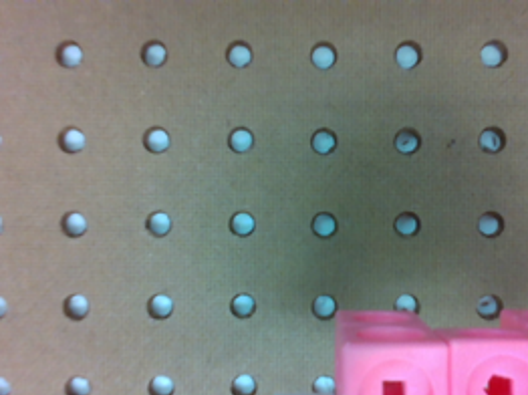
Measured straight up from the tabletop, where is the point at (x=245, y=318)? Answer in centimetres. 0.0cm
